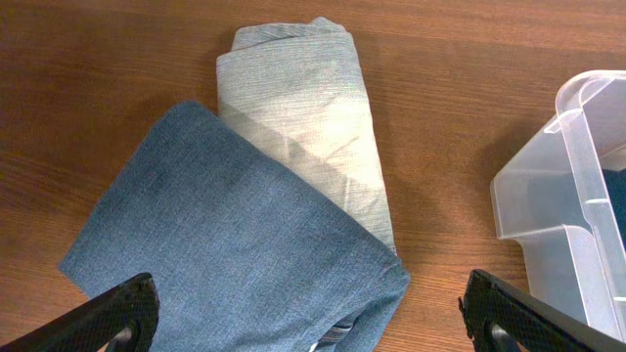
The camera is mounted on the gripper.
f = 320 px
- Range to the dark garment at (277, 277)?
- Approx. 21.9 cm.
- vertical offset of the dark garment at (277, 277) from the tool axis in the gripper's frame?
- Down 8.6 cm.
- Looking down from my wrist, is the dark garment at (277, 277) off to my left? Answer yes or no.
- Yes.
